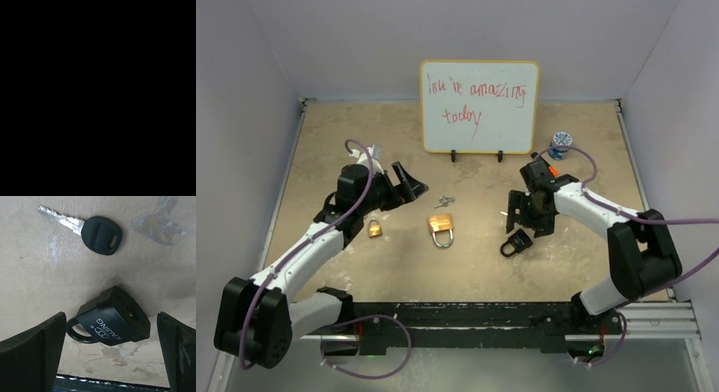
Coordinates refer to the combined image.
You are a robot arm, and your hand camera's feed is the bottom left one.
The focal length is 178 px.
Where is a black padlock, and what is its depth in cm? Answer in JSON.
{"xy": [110, 320], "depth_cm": 14.9}
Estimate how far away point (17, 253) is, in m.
0.155
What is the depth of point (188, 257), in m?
0.131
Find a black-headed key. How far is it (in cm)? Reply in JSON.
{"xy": [100, 234], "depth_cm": 12.7}
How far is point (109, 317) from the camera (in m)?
0.147
